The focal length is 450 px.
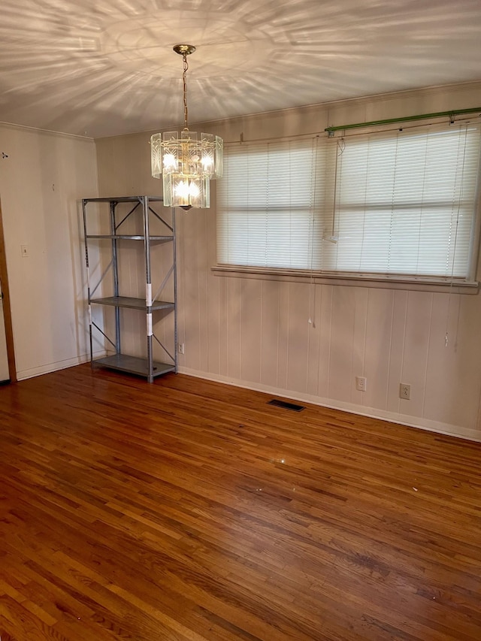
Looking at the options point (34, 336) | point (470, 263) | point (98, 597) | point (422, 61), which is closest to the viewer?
point (98, 597)

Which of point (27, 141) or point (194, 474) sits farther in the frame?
point (27, 141)

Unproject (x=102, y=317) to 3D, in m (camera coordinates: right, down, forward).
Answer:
(-1.61, -0.04, 5.23)

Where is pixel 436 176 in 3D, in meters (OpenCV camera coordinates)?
(1.37, -1.00, 3.12)

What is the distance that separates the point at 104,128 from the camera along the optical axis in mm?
4285

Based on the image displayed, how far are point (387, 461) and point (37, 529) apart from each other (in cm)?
209

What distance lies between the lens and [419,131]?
10.3ft

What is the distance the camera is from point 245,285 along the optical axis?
13.4 feet

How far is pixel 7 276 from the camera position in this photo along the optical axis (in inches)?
167

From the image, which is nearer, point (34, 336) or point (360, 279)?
point (360, 279)

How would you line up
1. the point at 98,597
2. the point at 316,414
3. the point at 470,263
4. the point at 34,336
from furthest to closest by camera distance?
the point at 34,336, the point at 316,414, the point at 470,263, the point at 98,597

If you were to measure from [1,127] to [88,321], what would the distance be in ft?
6.85

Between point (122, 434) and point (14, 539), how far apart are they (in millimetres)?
1184

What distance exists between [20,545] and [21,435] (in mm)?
1300

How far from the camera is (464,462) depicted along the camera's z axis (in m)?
2.90

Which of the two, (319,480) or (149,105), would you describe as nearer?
(319,480)

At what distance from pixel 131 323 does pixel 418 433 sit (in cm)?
315

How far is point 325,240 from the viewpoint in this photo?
11.9 feet

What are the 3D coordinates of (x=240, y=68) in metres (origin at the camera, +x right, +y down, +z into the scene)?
(0.00, -1.51, 2.68)

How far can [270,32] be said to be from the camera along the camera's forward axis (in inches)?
85.8

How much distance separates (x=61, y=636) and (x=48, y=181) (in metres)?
4.05

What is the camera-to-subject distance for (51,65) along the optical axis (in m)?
2.62

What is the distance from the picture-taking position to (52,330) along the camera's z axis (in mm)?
4719
